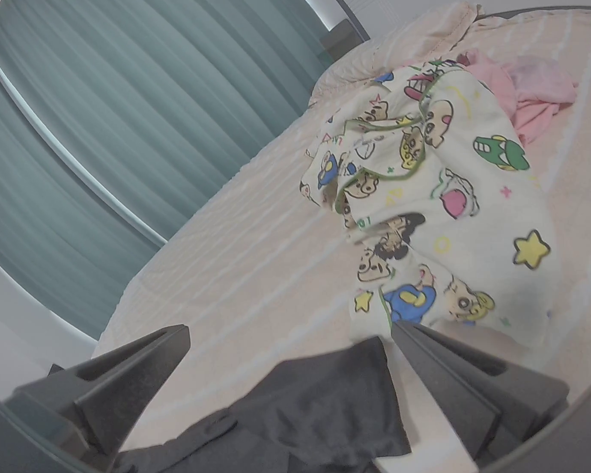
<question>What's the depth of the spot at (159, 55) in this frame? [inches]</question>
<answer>Roughly 35.3 in from the viewpoint.</answer>
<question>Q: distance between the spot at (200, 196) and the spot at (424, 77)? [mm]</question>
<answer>Roughly 1436 mm in a straight line.</answer>
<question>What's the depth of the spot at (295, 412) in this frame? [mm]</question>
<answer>About 145 mm from the camera.</answer>
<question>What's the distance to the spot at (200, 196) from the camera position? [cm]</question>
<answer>Around 138.0 cm.</answer>
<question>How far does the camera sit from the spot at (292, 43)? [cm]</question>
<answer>It's about 109.4 cm away.</answer>
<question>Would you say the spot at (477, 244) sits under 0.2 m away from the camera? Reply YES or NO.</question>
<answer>YES</answer>
